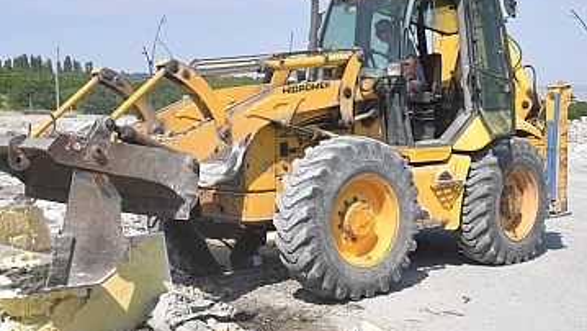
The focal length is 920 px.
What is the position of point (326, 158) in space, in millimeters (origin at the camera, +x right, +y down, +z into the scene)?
(251, -55, 7054)

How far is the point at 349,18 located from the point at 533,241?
288 centimetres

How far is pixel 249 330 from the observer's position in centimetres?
648

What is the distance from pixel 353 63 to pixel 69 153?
3114 mm

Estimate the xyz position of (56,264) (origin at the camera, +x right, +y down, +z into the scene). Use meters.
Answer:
(-1.38, 0.58, 5.38)

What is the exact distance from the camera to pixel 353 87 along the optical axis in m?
7.92

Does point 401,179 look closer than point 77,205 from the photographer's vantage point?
No

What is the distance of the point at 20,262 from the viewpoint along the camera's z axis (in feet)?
18.4

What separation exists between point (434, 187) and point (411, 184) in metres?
0.72

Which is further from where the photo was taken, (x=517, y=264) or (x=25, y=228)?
(x=517, y=264)

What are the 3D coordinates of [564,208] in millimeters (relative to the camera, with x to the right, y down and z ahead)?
(3789, 603, 12757)

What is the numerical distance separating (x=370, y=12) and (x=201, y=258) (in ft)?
9.04

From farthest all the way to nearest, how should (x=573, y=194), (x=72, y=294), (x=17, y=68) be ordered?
(x=17, y=68) > (x=573, y=194) > (x=72, y=294)

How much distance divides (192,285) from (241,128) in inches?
61.8

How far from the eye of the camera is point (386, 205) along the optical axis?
764 centimetres

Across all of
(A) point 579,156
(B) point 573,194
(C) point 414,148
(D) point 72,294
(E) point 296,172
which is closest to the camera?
(D) point 72,294

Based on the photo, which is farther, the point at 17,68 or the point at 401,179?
the point at 17,68

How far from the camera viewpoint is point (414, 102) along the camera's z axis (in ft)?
29.4

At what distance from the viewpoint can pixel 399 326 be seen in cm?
663

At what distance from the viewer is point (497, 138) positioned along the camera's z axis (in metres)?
9.01

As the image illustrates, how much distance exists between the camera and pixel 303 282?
22.6ft

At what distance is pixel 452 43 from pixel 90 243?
4.76 metres

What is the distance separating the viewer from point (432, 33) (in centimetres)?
916
